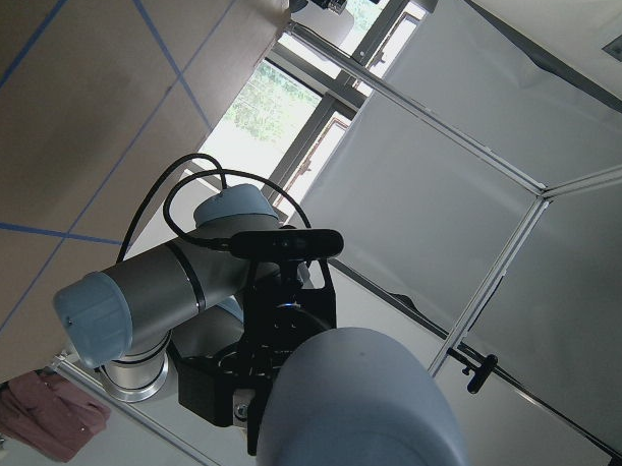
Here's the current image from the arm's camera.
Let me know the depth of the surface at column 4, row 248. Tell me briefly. The distance between the lens and the surface at column 4, row 248 is 78.1 cm.
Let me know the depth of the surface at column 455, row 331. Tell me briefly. The distance between the lens and the surface at column 455, row 331 is 153.2 cm.
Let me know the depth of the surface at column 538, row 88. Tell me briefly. The distance between the lens and the surface at column 538, row 88 is 260.7 cm.
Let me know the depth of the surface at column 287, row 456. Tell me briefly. The distance between the lens and the surface at column 287, row 456 is 21.6 cm.
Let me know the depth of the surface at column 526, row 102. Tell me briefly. The distance between the lens and the surface at column 526, row 102 is 260.5 cm.
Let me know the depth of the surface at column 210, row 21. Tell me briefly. The distance between the lens and the surface at column 210, row 21 is 95.6 cm.
